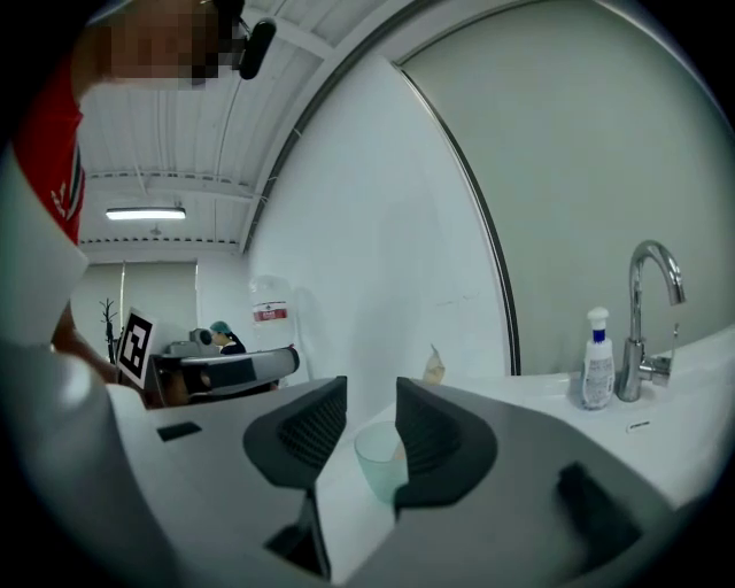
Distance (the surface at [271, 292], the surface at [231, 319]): 282.0 centimetres
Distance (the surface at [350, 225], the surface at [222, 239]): 363.9 centimetres
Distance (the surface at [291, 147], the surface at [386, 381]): 211.9 centimetres
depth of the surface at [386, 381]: 57.7 centimetres
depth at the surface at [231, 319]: 281.7 centimetres
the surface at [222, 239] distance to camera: 279.5 centimetres
